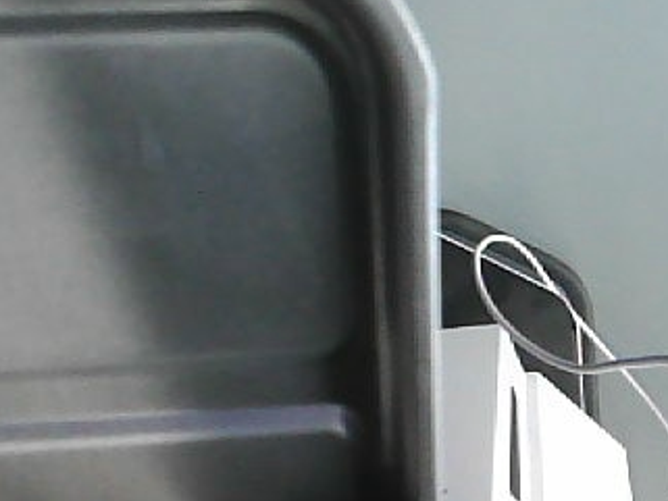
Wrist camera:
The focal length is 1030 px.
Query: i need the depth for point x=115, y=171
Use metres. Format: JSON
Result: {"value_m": 0.118}
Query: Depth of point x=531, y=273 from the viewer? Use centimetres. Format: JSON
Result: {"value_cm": 110.1}
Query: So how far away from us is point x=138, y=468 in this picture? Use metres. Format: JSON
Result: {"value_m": 0.131}
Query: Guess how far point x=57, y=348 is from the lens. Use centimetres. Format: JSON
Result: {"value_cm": 12.7}
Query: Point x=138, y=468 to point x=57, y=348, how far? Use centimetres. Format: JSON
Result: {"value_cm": 1.9}
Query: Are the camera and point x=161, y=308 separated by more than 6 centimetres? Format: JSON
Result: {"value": true}
